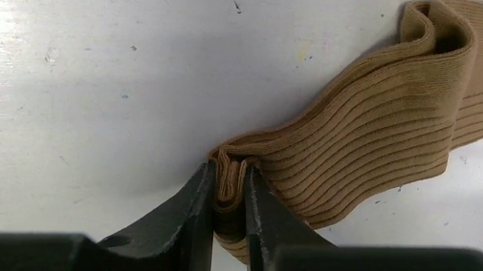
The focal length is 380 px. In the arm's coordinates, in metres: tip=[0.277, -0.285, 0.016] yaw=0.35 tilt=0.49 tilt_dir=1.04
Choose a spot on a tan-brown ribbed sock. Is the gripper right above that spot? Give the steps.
Tan-brown ribbed sock: pixel (465, 76)
Where the gripper would land: (231, 173)
Gap right in the image ≈ 0.095 m
Gap up in the image ≈ 0.032 m
Image right, in the arm's axes = (cos(yaw), sin(yaw)) = (cos(0.35), sin(0.35)) = (0.939, 0.343)
Image up, in the arm's axes = (-sin(yaw), cos(yaw)) = (-0.343, 0.939)
Move = gap right × image right + gap up × image up = 0.095 × (0.939, 0.343) + 0.032 × (-0.343, 0.939) = (0.078, 0.063) m
New position = tip + move = (0.277, -0.285) + (0.078, 0.063) = (0.355, -0.222) m
Length of the move = √(0.078² + 0.063²) = 0.100 m
Lined up (within 0.02 m)? 0.100 ≥ 0.02, so no
